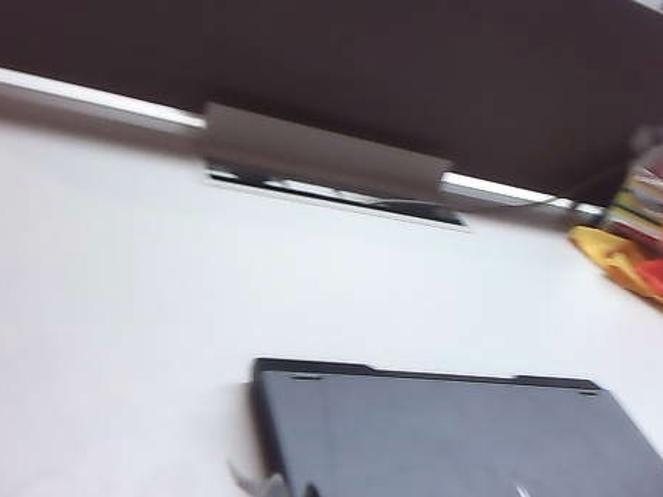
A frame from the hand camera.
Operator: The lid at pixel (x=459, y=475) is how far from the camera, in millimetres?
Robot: Roughly 473 mm.
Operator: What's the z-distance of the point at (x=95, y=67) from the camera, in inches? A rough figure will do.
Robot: Roughly 30 in.
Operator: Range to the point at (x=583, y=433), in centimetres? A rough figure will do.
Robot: Roughly 57 cm.
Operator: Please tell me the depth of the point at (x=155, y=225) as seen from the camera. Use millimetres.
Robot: Roughly 638 mm.
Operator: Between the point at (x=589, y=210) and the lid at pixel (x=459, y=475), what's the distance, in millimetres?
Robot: Roughly 774 mm.
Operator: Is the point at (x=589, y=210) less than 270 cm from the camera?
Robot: Yes.
